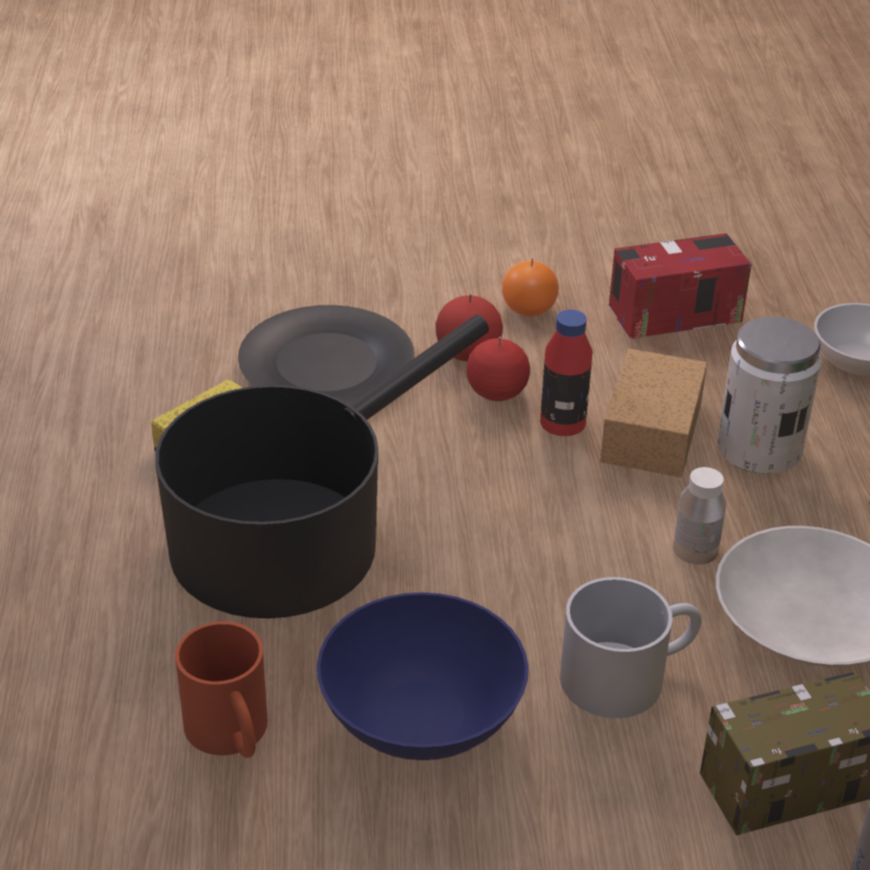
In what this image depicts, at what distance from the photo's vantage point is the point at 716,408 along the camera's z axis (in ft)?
5.594

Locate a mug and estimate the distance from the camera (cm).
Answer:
(227,703), 128.4 cm

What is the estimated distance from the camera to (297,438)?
156.1 cm

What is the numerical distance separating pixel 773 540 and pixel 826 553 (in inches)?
1.99

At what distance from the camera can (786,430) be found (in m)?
1.580

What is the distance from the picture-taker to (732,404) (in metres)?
1.591

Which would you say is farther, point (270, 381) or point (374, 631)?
point (270, 381)

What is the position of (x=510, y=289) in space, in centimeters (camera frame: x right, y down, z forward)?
(8.4, -16.3, 180.6)

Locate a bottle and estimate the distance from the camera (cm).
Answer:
[700,518], 147.8 cm

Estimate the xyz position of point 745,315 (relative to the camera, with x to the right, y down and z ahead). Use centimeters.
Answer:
(35.4, -13.7, 184.5)

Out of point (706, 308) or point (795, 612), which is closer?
point (795, 612)

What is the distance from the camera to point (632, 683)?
1336mm

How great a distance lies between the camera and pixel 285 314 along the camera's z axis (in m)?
1.806

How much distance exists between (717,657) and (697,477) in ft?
0.548

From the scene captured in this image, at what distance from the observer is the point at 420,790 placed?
129.6 cm

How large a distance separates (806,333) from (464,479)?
0.364 meters

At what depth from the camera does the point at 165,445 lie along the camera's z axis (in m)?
1.472

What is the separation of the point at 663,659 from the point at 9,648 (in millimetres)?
566

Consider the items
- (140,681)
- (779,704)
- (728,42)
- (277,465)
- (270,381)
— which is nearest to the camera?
(779,704)
